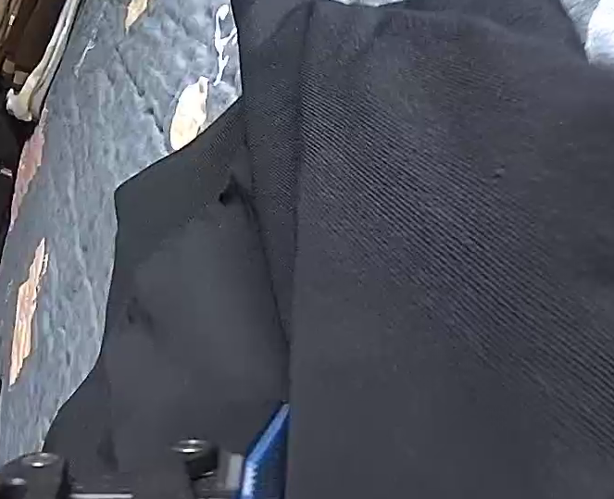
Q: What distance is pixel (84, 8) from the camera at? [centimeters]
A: about 122.3cm
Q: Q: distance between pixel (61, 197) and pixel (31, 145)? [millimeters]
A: about 539mm
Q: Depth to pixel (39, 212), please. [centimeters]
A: about 100.4cm
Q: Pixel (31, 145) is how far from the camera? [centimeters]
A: about 130.7cm
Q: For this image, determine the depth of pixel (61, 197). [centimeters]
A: about 84.7cm
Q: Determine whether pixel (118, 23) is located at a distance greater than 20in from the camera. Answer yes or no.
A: yes
